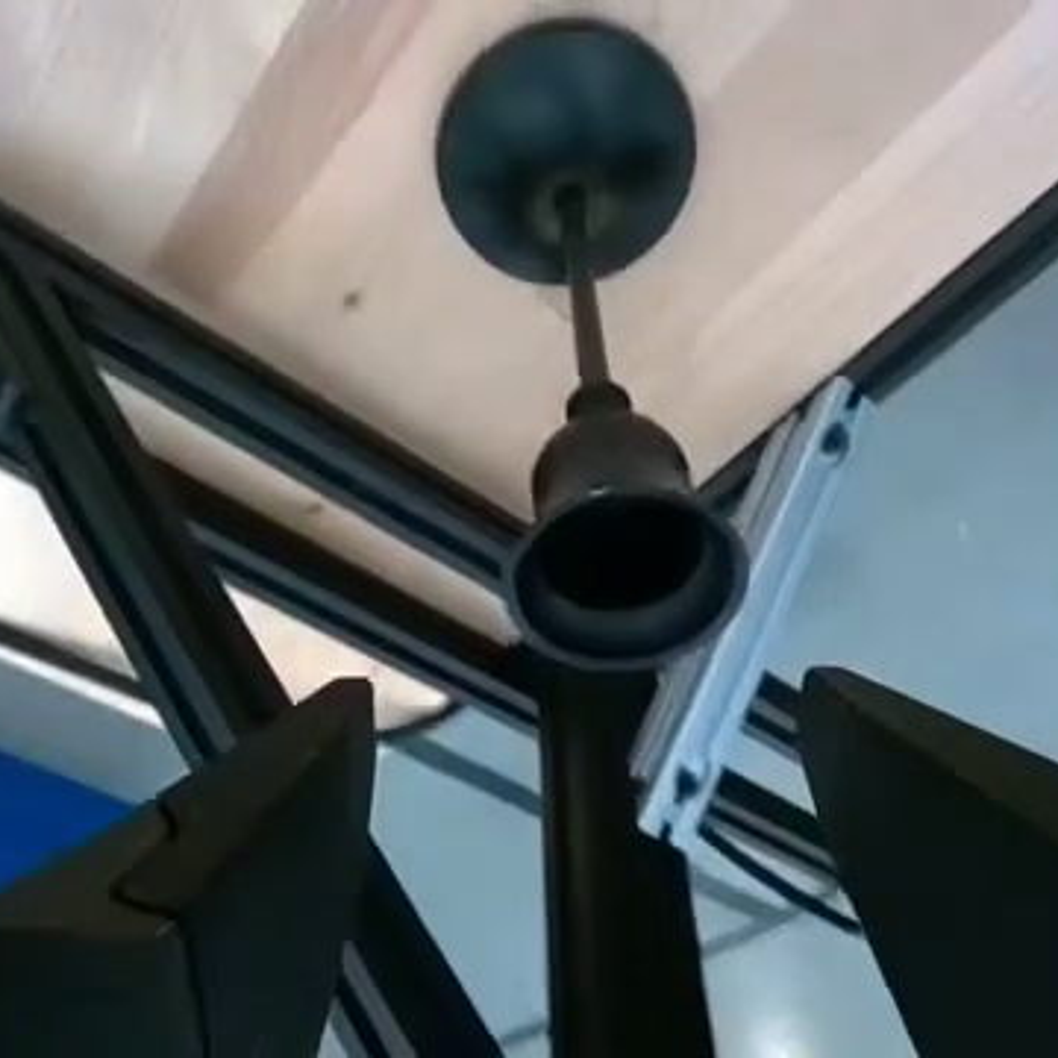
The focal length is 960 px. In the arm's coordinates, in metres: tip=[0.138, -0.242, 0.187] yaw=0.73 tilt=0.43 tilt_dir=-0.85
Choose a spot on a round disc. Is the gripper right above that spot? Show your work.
Round disc: at (565, 116)
Going straight down, the gripper lands at: (564, 476)
Offset right in the picture ~ 0.008 m
Offset up in the picture ~ -0.006 m, ignoring height (the point only appears above the landing spot because of the viewpoint)
Picture right, in the arm's axes = (cos(yaw), sin(yaw)) = (cos(0.73), sin(0.73)) = (0.745, 0.667)
Picture up, in the arm's axes = (-sin(yaw), cos(yaw)) = (-0.667, 0.745)
Move = offset right * picture right + offset up * picture up = 0.008 * (0.745, 0.667) + (-0.006) * (-0.667, 0.745) = (0.010, 0.001) m
New position = tip + move = (0.138, -0.242) + (0.010, 0.001) = (0.148, -0.241) m
Length of the move = sqrt(0.010**2 + 0.001**2) = 0.010 m
Lined up (within 0.02 m)? 0.010 < 0.02, so yes
